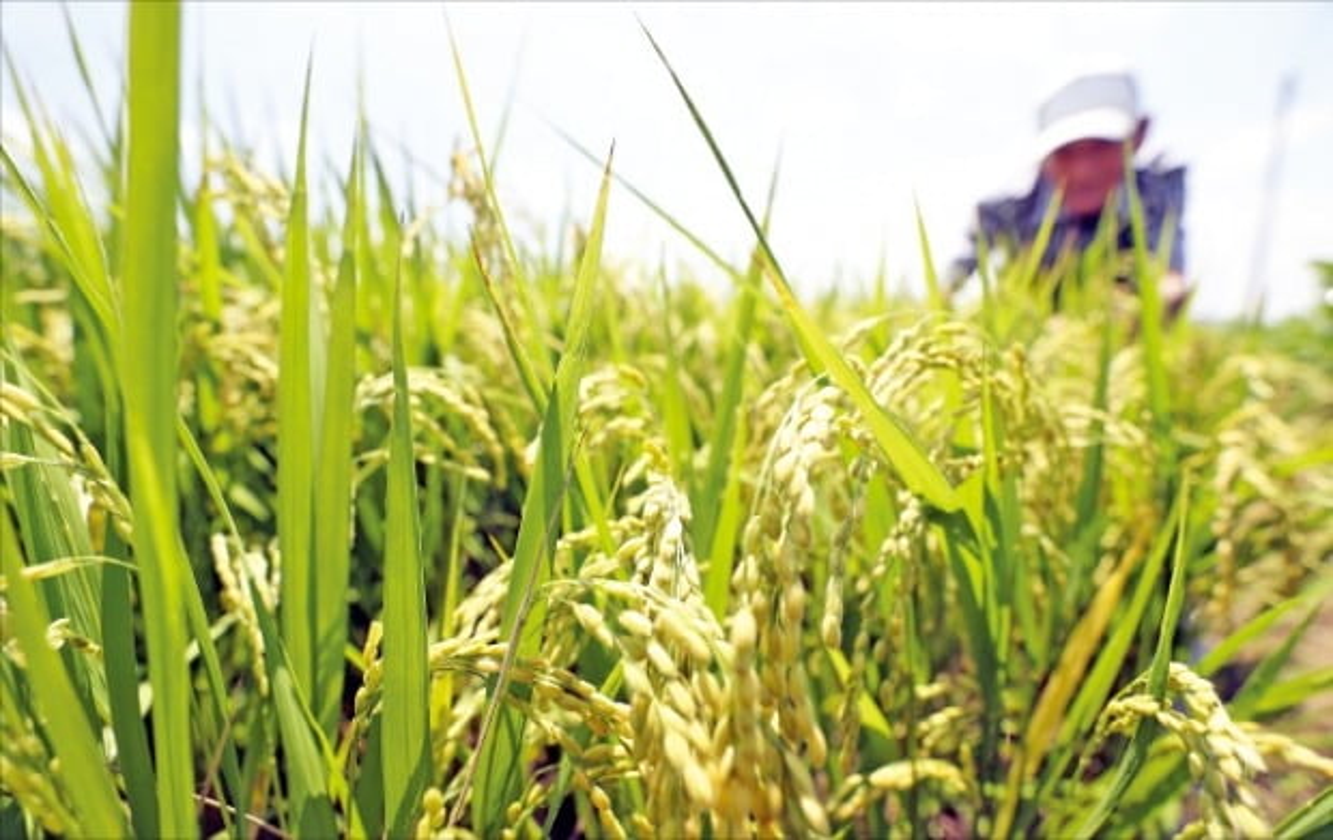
Report the depth value at the white hat. (in metres) Digits only.
Answer:
2.003
Can you tell how far the farmer is from the camera, in metres? Digits only.
Answer:
1.902
Let me know the depth of the blue shirt. (in metres) Digits only.
Answer:
1.963
